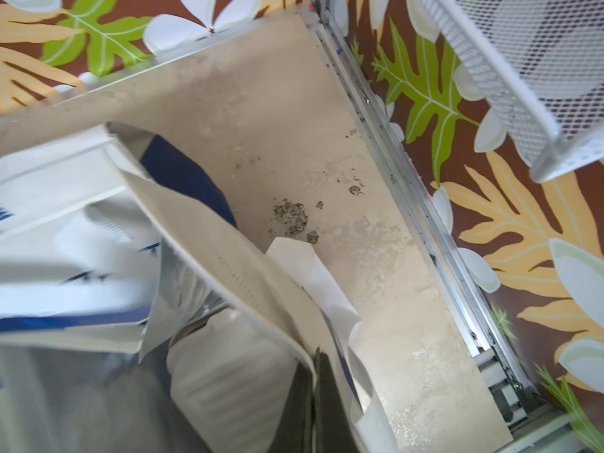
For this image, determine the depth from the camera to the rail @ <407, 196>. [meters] around 0.412 meters
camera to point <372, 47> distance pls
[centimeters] around 43.8 centimeters
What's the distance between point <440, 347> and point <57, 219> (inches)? around 16.4 inches
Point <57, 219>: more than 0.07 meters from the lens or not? yes
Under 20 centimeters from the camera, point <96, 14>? no
